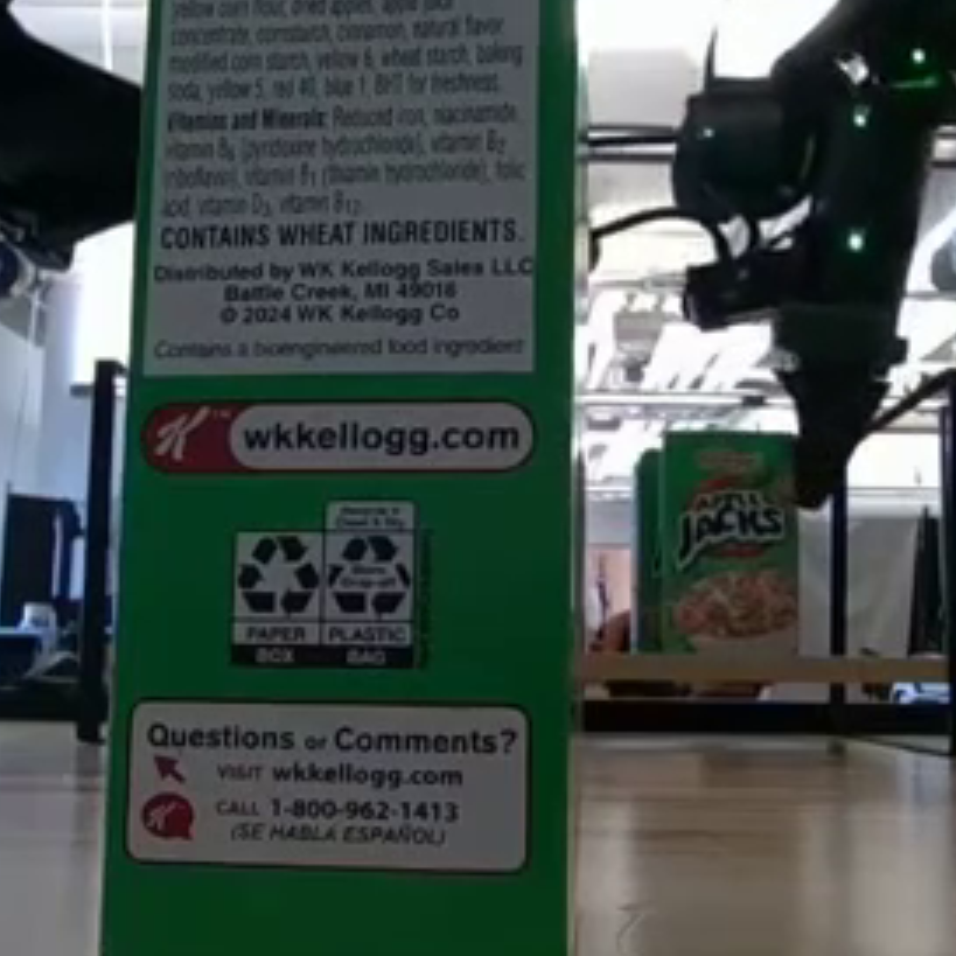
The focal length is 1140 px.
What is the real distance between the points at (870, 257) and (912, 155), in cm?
5.3
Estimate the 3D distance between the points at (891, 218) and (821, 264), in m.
0.039
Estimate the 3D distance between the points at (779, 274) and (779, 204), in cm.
5.7
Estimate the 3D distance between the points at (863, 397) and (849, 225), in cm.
8.6
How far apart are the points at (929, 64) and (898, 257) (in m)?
0.099
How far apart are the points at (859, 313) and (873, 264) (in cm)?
7.3
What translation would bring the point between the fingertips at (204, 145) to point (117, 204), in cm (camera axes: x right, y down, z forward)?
-3.9, 1.5, 2.2
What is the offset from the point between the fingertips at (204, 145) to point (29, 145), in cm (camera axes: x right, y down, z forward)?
-4.7, 1.5, -4.0
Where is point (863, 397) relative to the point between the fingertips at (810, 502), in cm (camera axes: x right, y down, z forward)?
1.7, -5.2, -3.6
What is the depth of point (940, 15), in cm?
54.7
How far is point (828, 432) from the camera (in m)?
0.599
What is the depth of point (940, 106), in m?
0.553
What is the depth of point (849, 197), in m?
0.571
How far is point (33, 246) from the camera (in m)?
0.467
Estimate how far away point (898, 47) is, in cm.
55.9
